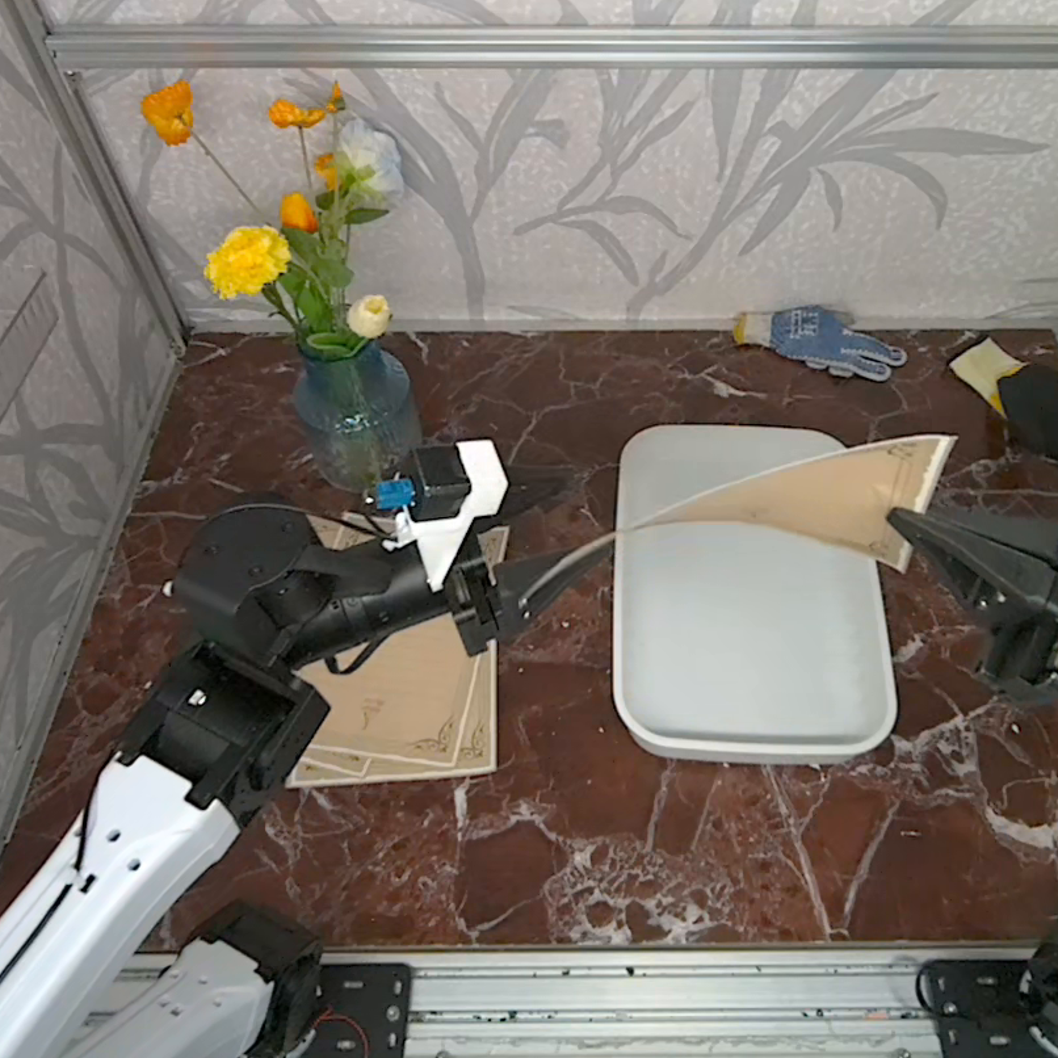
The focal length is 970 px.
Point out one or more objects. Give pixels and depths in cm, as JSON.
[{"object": "blue dotted work glove", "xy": [817, 336], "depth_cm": 120.6}, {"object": "glass vase with flowers", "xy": [359, 419], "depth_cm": 99.4}]
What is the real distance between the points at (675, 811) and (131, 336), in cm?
84.8
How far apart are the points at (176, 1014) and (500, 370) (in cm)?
75.4
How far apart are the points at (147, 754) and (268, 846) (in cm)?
40.6
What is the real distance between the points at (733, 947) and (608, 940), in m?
0.103
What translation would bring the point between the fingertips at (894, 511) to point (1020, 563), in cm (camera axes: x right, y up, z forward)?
4.6, -2.0, -3.9
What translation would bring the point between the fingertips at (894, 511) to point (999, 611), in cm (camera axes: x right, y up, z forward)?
4.8, -4.8, -1.3
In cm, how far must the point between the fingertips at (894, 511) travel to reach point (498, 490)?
20.2
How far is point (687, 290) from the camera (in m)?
1.240
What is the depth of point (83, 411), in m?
1.079
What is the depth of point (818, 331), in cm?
120.7
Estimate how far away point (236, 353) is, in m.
1.223
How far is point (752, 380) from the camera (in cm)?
118.4
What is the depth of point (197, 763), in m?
0.492
